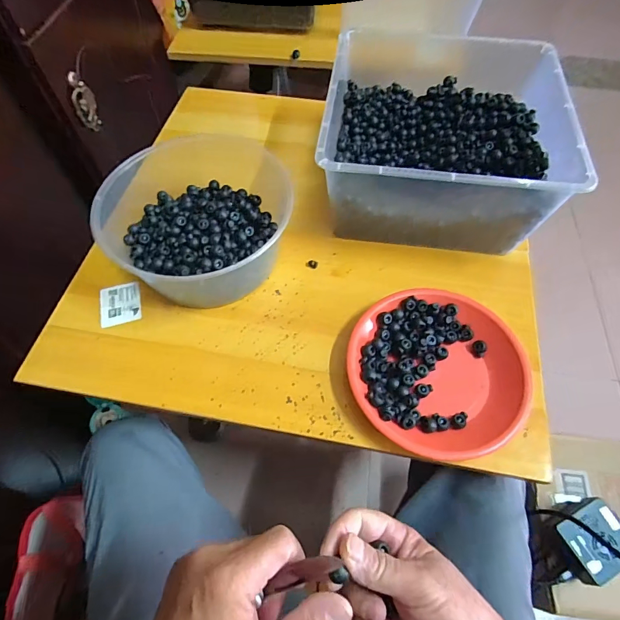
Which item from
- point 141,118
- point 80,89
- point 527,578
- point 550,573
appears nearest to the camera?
point 527,578

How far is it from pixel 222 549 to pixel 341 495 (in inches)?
24.96

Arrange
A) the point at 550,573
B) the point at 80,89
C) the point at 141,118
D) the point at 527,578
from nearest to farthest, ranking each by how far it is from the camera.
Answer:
the point at 527,578
the point at 550,573
the point at 80,89
the point at 141,118

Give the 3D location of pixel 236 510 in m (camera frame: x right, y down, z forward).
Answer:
(-0.156, 0.427, 0.845)

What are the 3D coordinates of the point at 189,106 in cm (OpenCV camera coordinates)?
(-21.2, -35.8, 69.8)

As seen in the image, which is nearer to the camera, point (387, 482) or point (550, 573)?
point (550, 573)

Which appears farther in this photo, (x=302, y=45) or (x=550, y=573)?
(x=302, y=45)

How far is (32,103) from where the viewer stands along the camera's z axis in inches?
21.88

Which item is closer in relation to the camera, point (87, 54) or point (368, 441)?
point (368, 441)

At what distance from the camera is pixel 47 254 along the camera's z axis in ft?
2.177

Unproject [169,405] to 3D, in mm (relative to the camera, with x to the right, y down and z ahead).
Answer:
(-156, 106, 440)

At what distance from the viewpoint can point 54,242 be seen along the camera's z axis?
0.669 m

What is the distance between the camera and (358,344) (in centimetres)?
45.3

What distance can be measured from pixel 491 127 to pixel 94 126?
1.966 feet

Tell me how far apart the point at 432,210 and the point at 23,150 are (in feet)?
1.944

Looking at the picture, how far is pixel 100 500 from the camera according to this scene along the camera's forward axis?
441 millimetres

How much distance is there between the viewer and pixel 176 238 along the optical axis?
500 millimetres

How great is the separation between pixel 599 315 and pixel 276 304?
0.932 metres

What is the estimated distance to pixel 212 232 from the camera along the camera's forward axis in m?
0.501

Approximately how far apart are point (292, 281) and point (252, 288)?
0.053 metres

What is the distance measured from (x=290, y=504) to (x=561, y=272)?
101.7 centimetres

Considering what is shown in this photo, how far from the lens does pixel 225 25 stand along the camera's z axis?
2.632ft

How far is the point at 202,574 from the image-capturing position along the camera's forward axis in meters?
0.247
